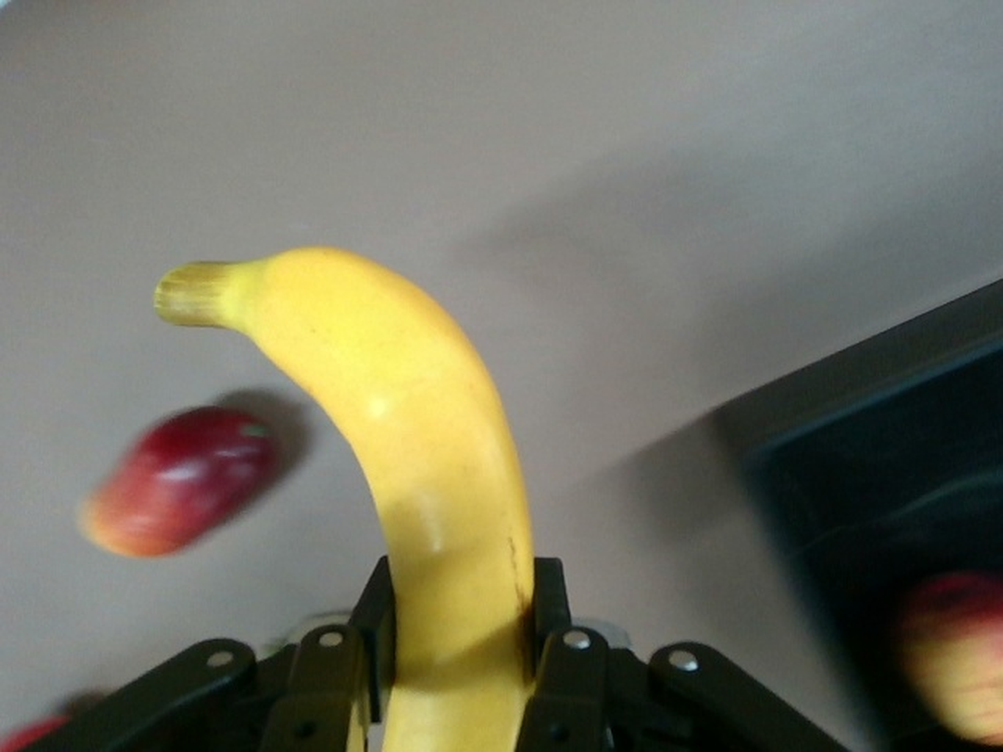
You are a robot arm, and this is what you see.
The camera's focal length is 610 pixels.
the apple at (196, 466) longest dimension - 10.6 cm
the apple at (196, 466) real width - 6.2 cm
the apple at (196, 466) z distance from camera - 31.2 cm
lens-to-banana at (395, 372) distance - 13.0 cm
